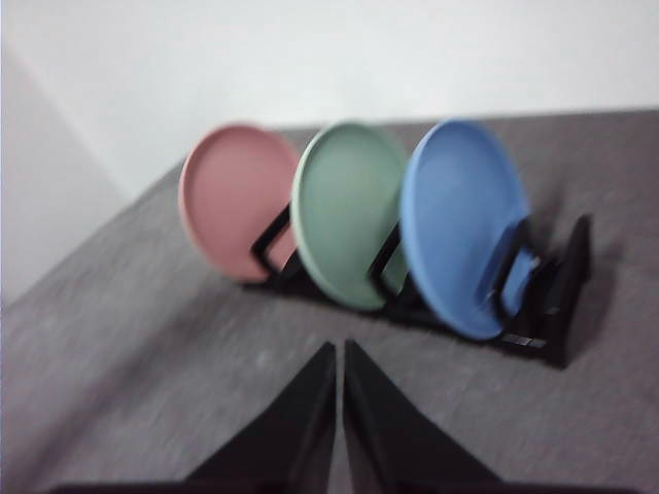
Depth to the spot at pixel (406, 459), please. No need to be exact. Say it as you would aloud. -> Seven centimetres
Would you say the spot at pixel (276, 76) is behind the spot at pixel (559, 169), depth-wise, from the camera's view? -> Yep
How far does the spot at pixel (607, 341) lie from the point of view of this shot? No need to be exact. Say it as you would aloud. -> Forty-one centimetres
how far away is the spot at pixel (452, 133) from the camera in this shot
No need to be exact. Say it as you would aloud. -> Forty-two centimetres
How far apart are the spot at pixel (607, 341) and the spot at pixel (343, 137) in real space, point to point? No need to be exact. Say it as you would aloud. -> Thirty-one centimetres
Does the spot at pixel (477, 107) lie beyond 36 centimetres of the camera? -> Yep
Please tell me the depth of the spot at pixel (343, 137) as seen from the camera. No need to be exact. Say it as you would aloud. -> Forty-seven centimetres
